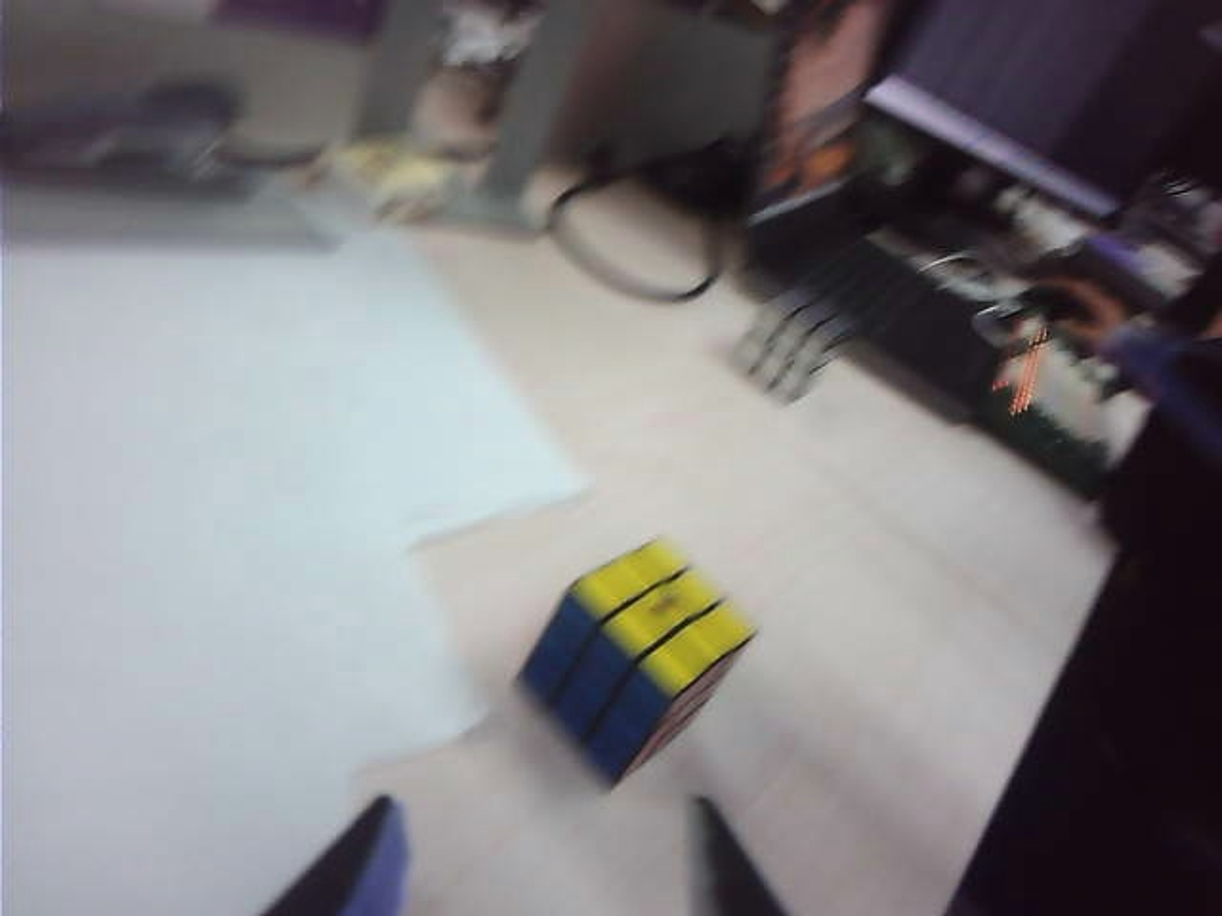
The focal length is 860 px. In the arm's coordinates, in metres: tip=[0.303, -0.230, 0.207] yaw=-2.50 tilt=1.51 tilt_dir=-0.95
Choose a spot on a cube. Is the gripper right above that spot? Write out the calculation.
Cube: at (638, 644)
Going straight down, the gripper lands: below the image
Error right in the image ≈ 0.057 m
Error up in the image ≈ 0.168 m
Image right, in the arm's axes = (cos(yaw), sin(yaw)) = (cos(-2.50), sin(-2.50)) = (-0.801, -0.598)
Image up, in the arm's axes = (-sin(yaw), cos(yaw)) = (0.598, -0.801)
Move = error right × image right + error up × image up = 0.057 × (-0.801, -0.598) + 0.168 × (0.598, -0.801) = (0.055, -0.169) m
Target = tip + move = (0.303, -0.230) + (0.055, -0.169) = (0.358, -0.399) m
Distance to move = √(0.055² + (-0.169)²) = 0.178 m
Lined up (within 0.02 m)? 0.178 ≥ 0.02, so no
